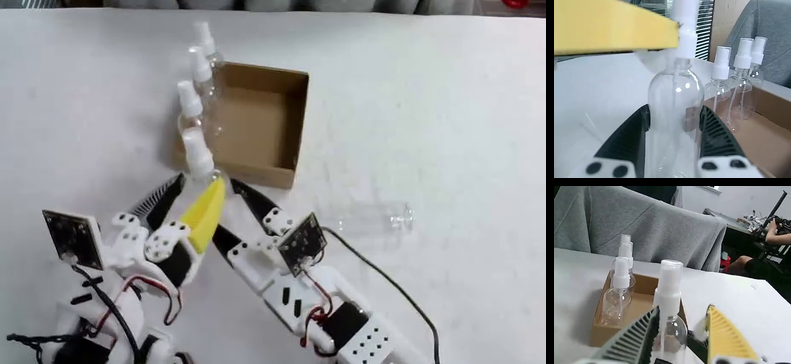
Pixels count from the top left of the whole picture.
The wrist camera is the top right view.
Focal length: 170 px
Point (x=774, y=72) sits 45.5 centimetres from the camera.
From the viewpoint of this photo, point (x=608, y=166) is 7.2 centimetres away.
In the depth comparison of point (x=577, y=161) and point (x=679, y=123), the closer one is point (x=679, y=123).
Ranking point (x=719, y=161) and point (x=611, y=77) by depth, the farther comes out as point (x=611, y=77).
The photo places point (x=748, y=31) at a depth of 46.5 centimetres.
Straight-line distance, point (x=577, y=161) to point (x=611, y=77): 27.7 centimetres.
